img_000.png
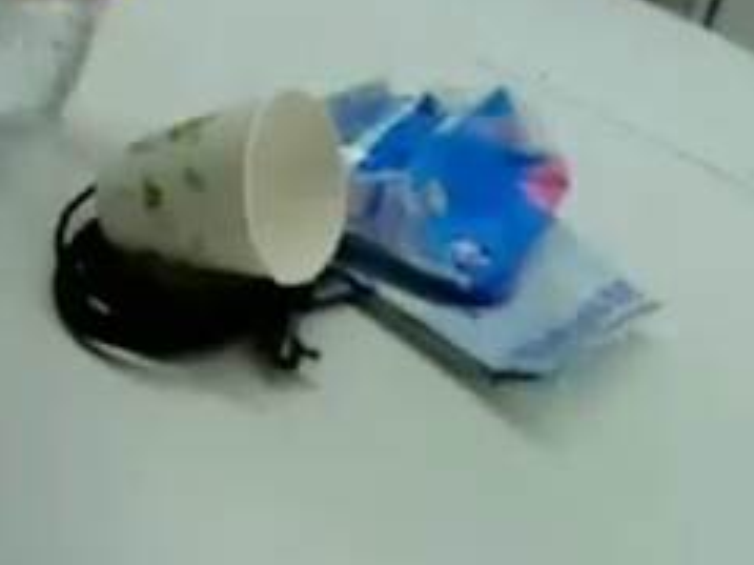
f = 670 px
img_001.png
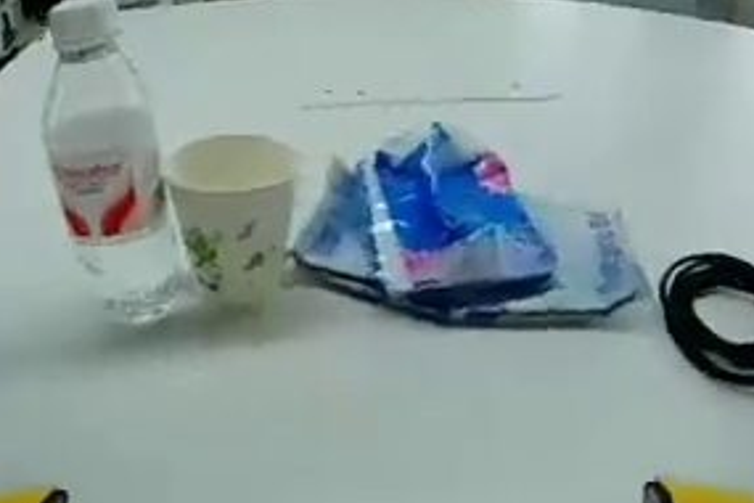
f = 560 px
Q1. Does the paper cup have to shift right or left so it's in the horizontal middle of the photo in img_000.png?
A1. right

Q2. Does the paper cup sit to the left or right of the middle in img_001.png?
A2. left

